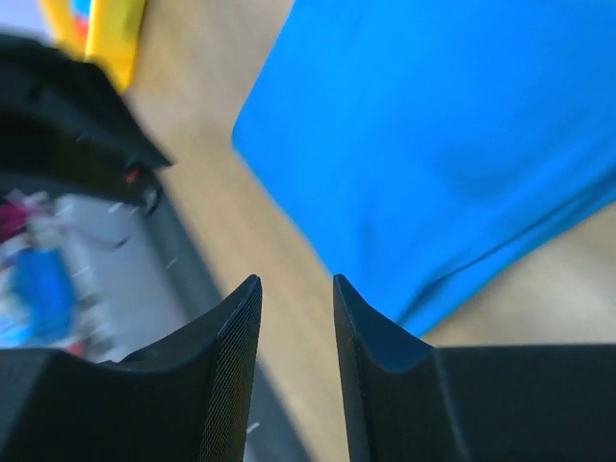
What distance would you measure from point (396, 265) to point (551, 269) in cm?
8.3

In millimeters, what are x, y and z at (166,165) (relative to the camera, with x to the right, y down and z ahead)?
(-93, -44, 245)

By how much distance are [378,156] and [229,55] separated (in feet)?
0.71

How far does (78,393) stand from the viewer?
0.04 m

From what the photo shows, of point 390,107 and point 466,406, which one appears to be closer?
point 466,406

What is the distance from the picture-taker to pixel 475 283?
0.21 m

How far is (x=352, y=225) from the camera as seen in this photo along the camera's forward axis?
250mm

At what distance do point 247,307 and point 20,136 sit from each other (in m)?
0.21

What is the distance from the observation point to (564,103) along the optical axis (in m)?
0.17

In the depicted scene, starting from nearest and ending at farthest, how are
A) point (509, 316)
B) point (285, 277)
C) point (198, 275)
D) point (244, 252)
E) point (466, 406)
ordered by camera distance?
point (466, 406) < point (509, 316) < point (285, 277) < point (244, 252) < point (198, 275)

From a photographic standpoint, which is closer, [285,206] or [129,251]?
[285,206]

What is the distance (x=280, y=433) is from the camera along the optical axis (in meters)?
0.41

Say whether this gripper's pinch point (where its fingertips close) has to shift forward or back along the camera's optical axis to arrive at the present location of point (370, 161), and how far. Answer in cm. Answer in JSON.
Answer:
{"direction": "forward", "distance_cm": 9.0}

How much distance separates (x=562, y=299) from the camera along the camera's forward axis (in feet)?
0.65

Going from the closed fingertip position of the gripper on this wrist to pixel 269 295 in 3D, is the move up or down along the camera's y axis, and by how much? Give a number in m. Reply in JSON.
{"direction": "down", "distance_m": 0.043}

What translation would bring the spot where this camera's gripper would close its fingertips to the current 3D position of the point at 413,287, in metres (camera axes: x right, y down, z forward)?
(0.068, 0.013, 0.082)

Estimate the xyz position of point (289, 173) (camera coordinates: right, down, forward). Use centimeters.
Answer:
(-1.5, -4.4, 27.9)

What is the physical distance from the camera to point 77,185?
0.769 feet

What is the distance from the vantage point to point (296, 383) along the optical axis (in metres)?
0.37

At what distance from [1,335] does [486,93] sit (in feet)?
6.88

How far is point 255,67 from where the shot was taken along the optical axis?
339 mm

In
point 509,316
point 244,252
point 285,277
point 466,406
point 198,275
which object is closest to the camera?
point 466,406

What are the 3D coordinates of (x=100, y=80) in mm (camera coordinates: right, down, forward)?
(-128, -94, 230)

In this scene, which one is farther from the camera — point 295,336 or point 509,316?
point 295,336

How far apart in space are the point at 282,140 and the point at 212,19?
0.618 ft

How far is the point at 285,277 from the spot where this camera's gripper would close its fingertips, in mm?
210

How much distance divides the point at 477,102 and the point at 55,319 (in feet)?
6.15
